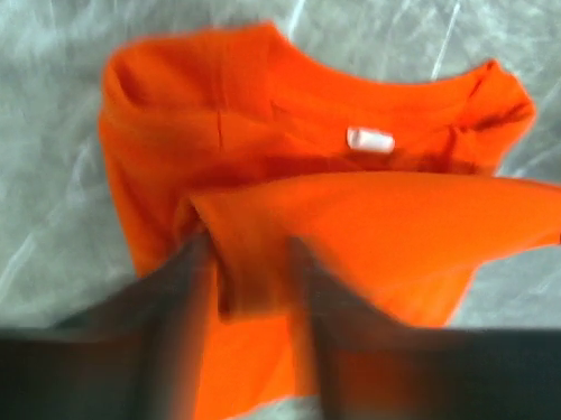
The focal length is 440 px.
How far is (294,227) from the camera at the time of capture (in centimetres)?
17.5

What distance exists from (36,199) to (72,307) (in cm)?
5.8

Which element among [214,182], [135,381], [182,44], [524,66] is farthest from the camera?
[524,66]

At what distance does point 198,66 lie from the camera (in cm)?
17.8

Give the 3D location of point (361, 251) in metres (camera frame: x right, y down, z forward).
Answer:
(0.033, 0.017, 0.183)

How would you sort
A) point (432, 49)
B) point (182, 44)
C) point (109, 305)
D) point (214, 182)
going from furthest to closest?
1. point (432, 49)
2. point (214, 182)
3. point (182, 44)
4. point (109, 305)

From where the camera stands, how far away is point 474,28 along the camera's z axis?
0.881 feet

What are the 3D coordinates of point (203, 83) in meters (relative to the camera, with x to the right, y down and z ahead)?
(-0.032, -0.053, 0.182)

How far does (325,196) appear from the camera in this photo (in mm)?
184

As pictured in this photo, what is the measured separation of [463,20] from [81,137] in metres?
0.226

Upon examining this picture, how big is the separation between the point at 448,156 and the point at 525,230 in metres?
0.077

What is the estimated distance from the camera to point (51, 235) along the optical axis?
18.5 centimetres

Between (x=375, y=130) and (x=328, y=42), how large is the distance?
2.27 inches

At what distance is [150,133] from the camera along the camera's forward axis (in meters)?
0.171

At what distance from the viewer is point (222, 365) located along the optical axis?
238 mm

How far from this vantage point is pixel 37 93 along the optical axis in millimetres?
159

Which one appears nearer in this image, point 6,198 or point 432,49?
point 6,198

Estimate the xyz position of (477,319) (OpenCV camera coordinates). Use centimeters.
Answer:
(19.8, 11.0, 45.0)

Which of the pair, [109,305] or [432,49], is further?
[432,49]

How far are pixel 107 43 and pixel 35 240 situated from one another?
8.8 centimetres

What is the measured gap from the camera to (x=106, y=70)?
16.2 cm

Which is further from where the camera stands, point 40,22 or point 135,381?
point 40,22

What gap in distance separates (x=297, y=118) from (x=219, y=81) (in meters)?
0.050
